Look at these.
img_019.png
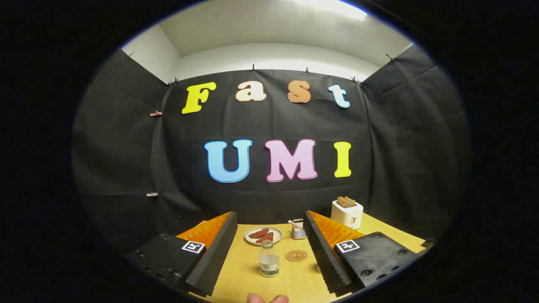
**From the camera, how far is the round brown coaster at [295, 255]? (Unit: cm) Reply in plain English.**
The range from the camera to the round brown coaster at [295, 255] is 41.5 centimetres.

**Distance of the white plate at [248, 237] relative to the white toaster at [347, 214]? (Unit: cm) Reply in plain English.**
distance from the white toaster at [347, 214] to the white plate at [248, 237] is roughly 50.4 centimetres

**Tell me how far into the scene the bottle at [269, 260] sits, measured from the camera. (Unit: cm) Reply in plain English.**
The depth at the bottle at [269, 260] is 28.1 centimetres.

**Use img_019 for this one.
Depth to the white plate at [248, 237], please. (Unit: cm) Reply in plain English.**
The camera is separated from the white plate at [248, 237] by 58.1 centimetres.

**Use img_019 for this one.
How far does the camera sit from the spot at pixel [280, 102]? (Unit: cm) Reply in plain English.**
The spot at pixel [280, 102] lies at roughly 93.8 centimetres from the camera.

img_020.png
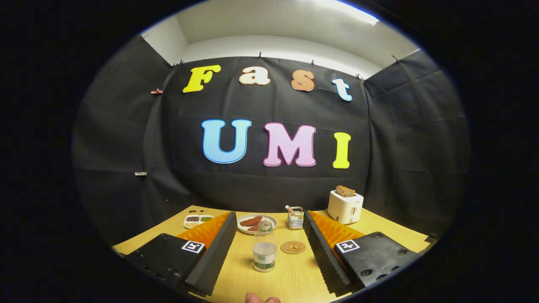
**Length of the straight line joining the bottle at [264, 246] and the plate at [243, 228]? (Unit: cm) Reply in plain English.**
Straight-line distance, the bottle at [264, 246] to the plate at [243, 228]: 27.1 centimetres.

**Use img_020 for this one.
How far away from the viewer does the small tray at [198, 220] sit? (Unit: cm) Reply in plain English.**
Seen from the camera, the small tray at [198, 220] lies at a depth of 51.9 centimetres.

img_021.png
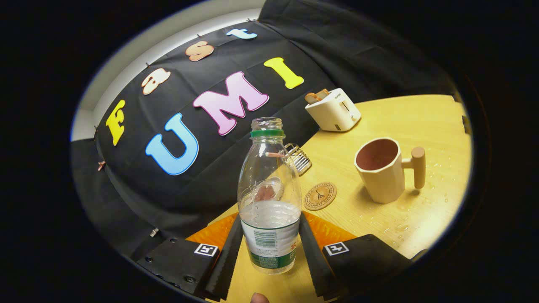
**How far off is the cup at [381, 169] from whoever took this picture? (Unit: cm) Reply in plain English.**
The cup at [381, 169] appears at a camera distance of 14.3 centimetres.

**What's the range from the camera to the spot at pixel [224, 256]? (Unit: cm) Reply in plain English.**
The depth at the spot at pixel [224, 256] is 6.3 centimetres.

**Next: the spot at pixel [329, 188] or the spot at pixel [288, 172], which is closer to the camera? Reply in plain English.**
Weighing the spot at pixel [329, 188] against the spot at pixel [288, 172] for camera distance, the nearer is the spot at pixel [288, 172].

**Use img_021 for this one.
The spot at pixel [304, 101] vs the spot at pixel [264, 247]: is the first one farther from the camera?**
Yes.

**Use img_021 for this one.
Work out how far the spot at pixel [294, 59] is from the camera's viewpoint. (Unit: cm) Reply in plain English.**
Judging by eye, the spot at pixel [294, 59] is 73.2 centimetres from the camera.

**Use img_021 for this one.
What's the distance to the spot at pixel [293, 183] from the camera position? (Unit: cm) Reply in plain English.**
In camera coordinates, the spot at pixel [293, 183] has a depth of 11.2 centimetres.

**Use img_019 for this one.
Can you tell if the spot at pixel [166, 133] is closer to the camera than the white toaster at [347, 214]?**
No.

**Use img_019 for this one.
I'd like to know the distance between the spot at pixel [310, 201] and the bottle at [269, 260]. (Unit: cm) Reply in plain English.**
In the real scene, the spot at pixel [310, 201] and the bottle at [269, 260] are separated by 62.8 centimetres, point to point.

